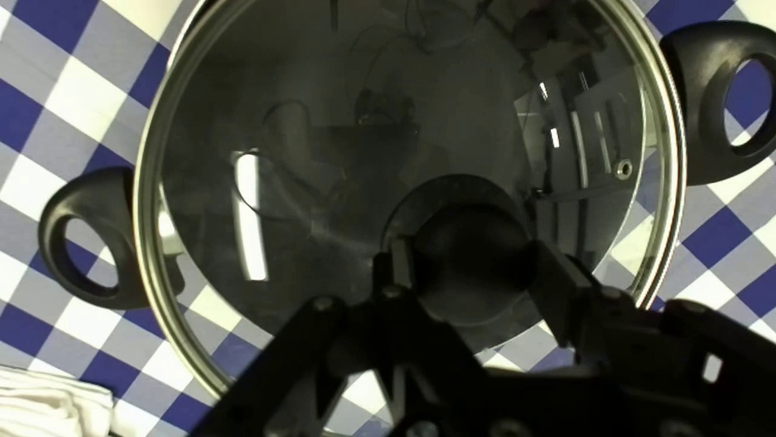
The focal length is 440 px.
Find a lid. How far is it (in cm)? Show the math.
Pixel: (497, 102)
Edge pixels: (136, 213), (675, 104)
Size in pixels = sqrt((675 - 136)^2 + (213 - 104)^2) = 550 px
Actual size ≈ 23.6 cm
Depth = focal length * actual size / size in pixels = 440 * 23.6 / 550 = 18.9 cm
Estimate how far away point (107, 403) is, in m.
0.427
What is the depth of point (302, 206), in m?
0.195
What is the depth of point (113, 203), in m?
0.236
